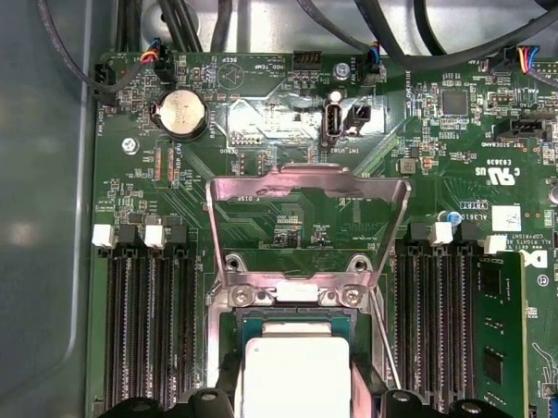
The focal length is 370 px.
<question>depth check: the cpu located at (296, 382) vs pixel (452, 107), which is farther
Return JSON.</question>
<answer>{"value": "pixel (452, 107)"}</answer>
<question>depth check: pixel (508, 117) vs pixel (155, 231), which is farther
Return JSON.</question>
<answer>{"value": "pixel (508, 117)"}</answer>
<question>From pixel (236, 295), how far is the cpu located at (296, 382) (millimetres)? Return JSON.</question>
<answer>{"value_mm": 42}</answer>
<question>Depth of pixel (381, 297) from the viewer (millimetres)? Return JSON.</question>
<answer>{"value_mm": 160}</answer>
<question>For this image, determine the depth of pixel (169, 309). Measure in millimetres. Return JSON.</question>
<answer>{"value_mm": 157}</answer>
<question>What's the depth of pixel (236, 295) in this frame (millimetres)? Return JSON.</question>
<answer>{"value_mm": 155}</answer>
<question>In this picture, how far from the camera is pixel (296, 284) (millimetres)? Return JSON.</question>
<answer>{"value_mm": 156}</answer>
